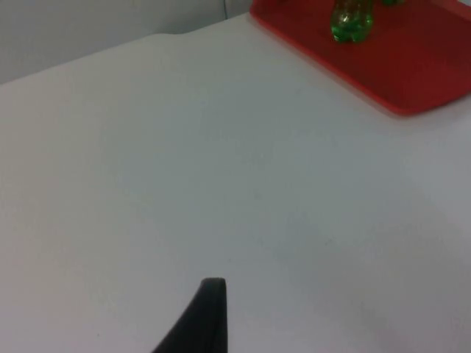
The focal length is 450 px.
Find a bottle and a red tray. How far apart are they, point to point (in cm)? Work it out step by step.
Bottle: at (352, 15), depth ≈ 64.3 cm
Red tray: at (411, 65), depth ≈ 62.9 cm
Offset in the image plane ≈ 10.8 cm
Depth offset = 64.3 - 62.9 = 1.4 cm
Distance = √(offset in the image plane² + depth offset²) = √(10.8² + 1.4²) = 10.9 cm
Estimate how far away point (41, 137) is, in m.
0.597
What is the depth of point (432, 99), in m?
0.567
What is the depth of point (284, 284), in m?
0.430
